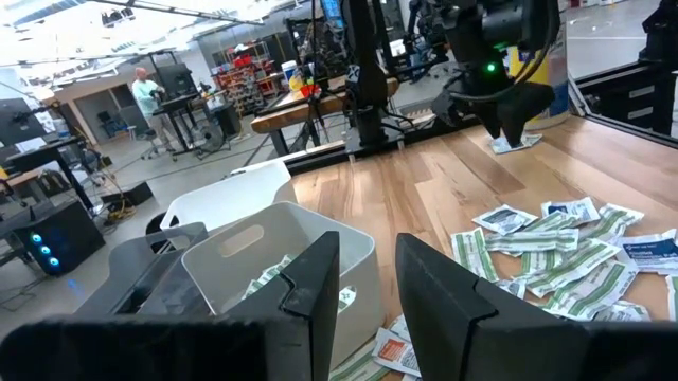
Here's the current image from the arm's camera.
1. In the picture, does the green-and-white strip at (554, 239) sit to the left or to the right of the jaws of the gripper?
right
2. Which horizontal direction must the green-and-white packet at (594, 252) itself travel to be centred in the picture?
left
